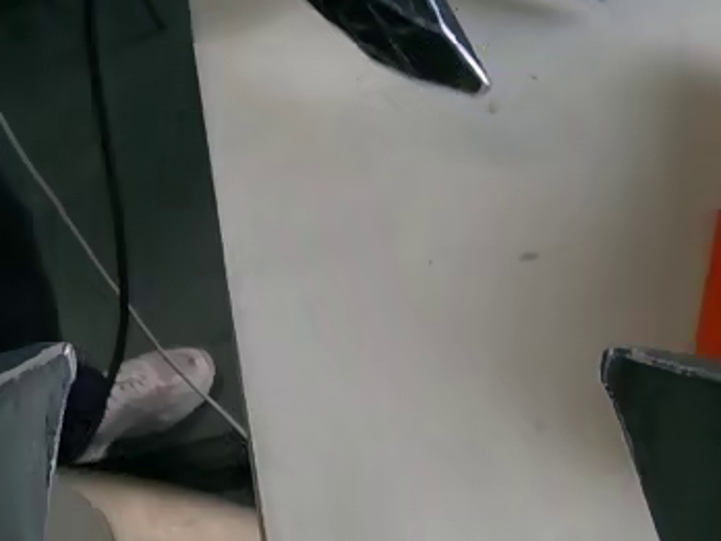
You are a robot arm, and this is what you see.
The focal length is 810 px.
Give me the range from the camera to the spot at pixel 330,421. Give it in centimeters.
19.4 cm.
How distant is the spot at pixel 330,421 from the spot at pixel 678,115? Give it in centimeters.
13.1 cm or so.
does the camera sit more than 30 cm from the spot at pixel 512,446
Nope
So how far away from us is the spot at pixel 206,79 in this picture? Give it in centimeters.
About 27.9 cm.
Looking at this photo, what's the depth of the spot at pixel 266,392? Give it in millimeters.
It's about 200 mm away.
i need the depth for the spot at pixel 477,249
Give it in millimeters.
Roughly 219 mm.
